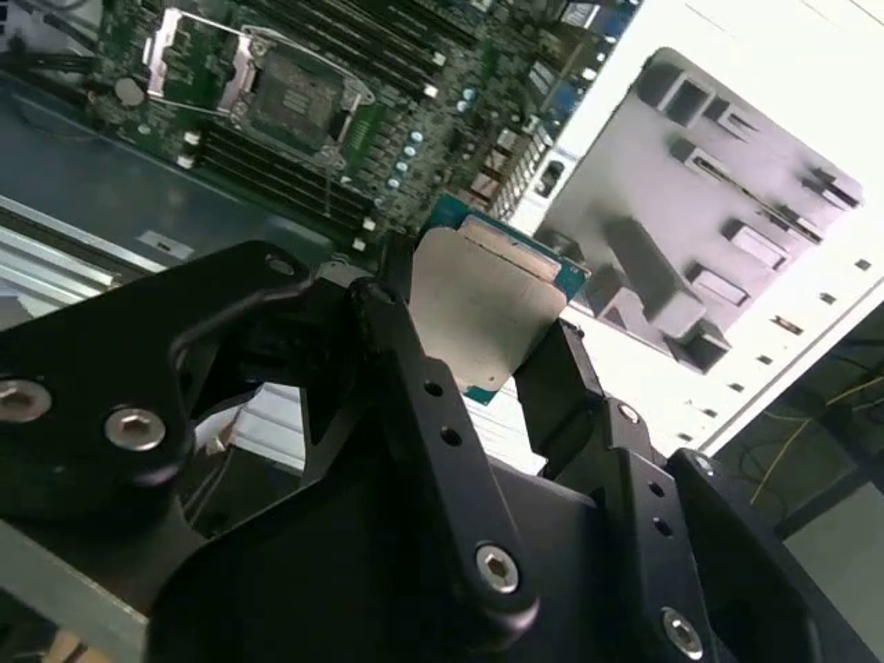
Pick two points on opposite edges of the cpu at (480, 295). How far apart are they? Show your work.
Physical size: about 4.4 cm
Opposite edges: (417, 244), (537, 341)
Size in the image = sqrt((537 - 417)^2 + (341 - 244)^2) = 154 px
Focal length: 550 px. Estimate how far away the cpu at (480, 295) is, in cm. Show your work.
Distance from the camera = focal length * physical size / size in the image = 550 * 4.4 / 154 = 15.7 cm
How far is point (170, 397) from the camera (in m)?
0.07
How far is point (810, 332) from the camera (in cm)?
52.8
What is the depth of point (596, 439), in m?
0.12
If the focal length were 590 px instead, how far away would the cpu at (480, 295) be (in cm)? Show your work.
Distance from the camera = focal length * physical size / size in the image = 590 * 4.4 / 154 = 16.9 cm
